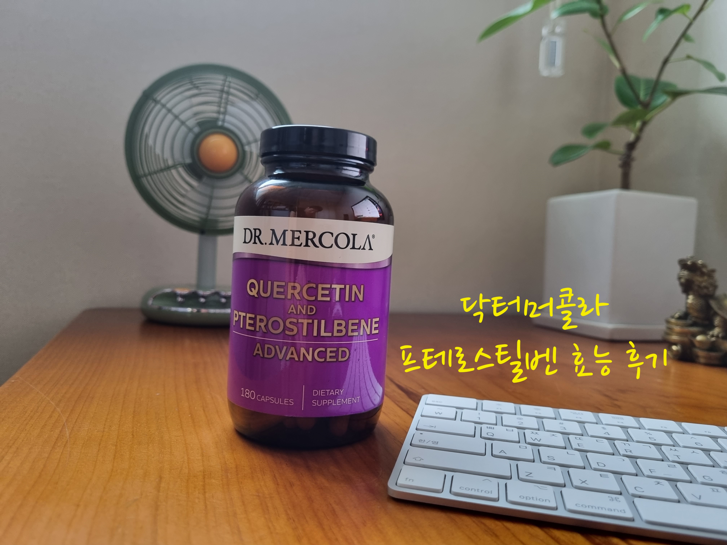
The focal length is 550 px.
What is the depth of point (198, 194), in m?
0.548
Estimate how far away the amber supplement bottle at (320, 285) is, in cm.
26.5
